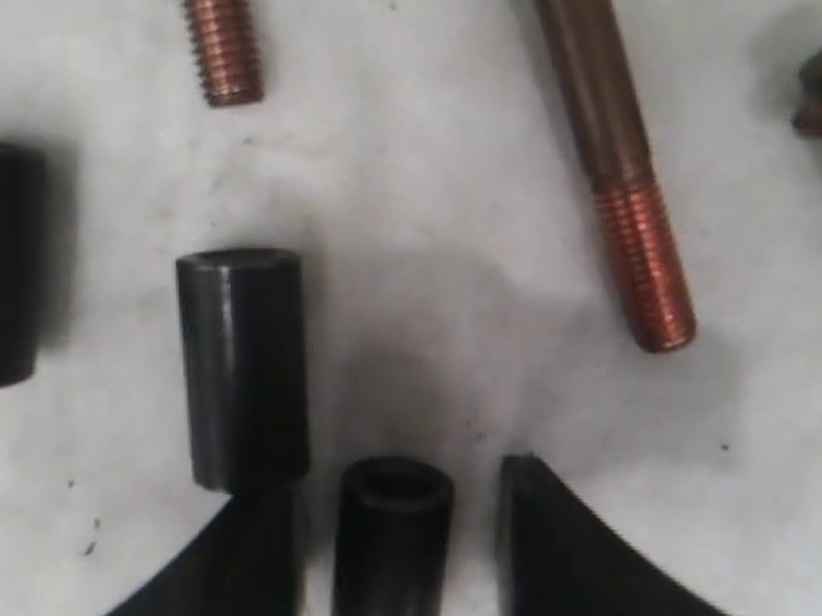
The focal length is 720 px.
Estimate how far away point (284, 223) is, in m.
0.116
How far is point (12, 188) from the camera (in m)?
0.102
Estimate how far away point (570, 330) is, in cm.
12.2
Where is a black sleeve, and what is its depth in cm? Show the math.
Location: (388, 590)
Endpoints: (333, 571), (441, 580)
Apparent size = sqrt((441 - 333)**2 + (580 - 571)**2) = 108 px
Physical size ~ 1.7 cm
Distance = focal length * physical size / apparent size = 720 * 1.7 / 108 = 11.3 cm
